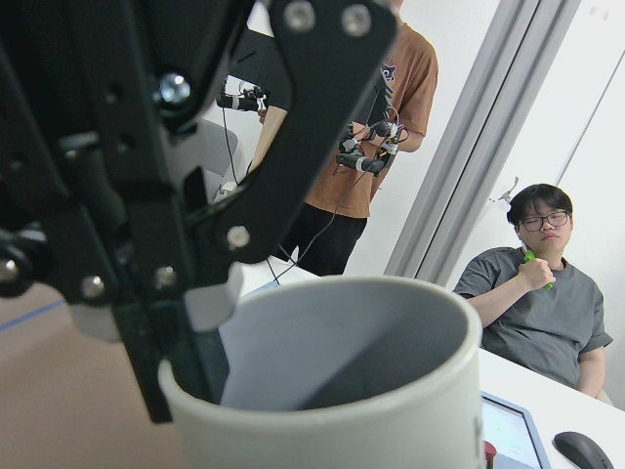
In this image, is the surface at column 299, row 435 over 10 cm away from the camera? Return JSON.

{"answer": false}

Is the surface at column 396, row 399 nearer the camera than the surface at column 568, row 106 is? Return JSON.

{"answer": true}

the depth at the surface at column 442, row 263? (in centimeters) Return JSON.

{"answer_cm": 44.1}

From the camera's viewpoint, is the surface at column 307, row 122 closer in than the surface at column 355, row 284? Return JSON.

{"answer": true}

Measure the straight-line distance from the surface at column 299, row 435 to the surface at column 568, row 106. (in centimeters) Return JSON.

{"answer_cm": 239.0}

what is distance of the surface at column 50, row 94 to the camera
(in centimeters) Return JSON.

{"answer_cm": 8.8}

